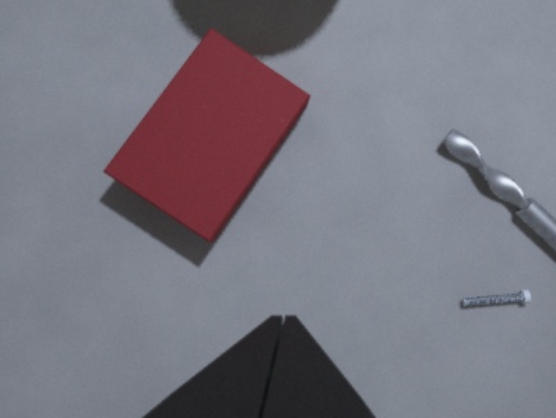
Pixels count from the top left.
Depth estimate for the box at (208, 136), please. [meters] About 0.242 meters from the camera.
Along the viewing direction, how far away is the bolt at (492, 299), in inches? 10.2 inches or so.
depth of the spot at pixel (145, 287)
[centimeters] 26.0 centimeters.
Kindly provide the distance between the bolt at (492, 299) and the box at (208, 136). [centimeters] It's about 14.7 centimeters.
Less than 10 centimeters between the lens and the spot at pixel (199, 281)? No
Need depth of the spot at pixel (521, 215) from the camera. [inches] 10.2 inches, roughly.
